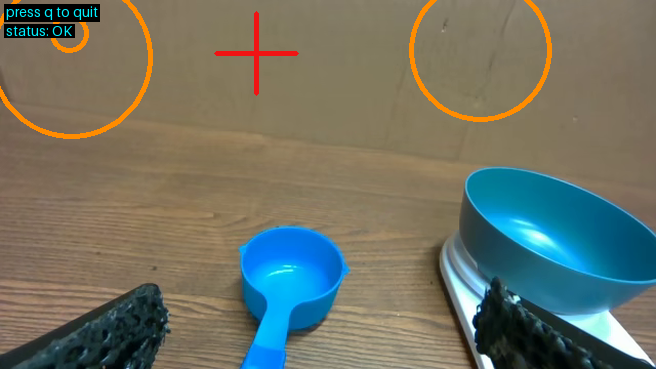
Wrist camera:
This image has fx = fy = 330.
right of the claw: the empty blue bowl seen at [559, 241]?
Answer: yes
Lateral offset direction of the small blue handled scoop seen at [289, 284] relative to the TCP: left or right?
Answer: left
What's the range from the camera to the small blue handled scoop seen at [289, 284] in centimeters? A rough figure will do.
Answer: 31
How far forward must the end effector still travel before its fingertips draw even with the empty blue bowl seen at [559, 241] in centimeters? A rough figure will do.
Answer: 23
